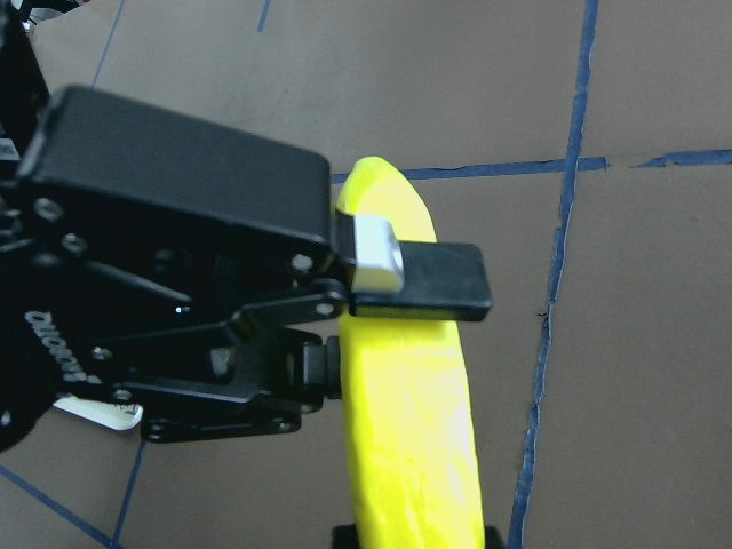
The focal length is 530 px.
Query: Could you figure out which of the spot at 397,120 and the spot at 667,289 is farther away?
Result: spot at 397,120
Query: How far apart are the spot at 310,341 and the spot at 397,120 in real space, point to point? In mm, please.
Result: 356
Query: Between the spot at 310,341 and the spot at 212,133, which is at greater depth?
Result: spot at 310,341
